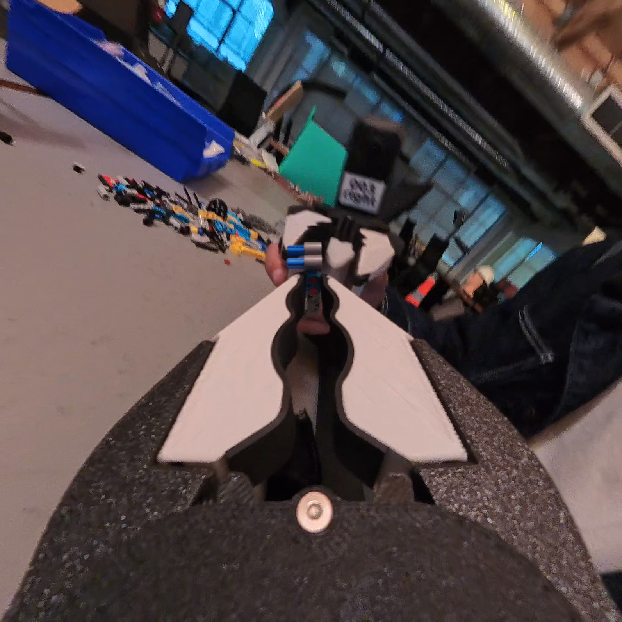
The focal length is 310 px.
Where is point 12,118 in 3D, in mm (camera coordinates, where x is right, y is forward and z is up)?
(-329, 357, 214)

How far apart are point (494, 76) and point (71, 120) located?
5.290 metres

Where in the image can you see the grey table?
[45, 318]

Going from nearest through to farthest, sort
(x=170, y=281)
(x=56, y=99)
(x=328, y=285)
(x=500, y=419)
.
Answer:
(x=500, y=419), (x=328, y=285), (x=170, y=281), (x=56, y=99)

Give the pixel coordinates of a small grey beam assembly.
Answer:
(311,300)

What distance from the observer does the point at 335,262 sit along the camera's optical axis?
0.821ft

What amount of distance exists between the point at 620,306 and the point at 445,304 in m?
4.426

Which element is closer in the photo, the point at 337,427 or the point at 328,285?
the point at 337,427

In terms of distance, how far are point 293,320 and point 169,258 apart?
0.274 metres

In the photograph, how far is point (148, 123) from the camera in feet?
1.576

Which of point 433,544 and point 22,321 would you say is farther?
point 22,321

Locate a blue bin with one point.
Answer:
(106, 87)

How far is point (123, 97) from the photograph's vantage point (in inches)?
18.30

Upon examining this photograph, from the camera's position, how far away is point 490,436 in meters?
0.067

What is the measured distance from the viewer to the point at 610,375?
0.903 ft

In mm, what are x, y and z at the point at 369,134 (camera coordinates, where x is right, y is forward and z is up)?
(51, 260, 148)

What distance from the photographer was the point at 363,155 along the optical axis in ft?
0.894

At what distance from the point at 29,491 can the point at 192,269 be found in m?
0.242

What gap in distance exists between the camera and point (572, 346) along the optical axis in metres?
0.301

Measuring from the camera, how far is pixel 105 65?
1.457 ft
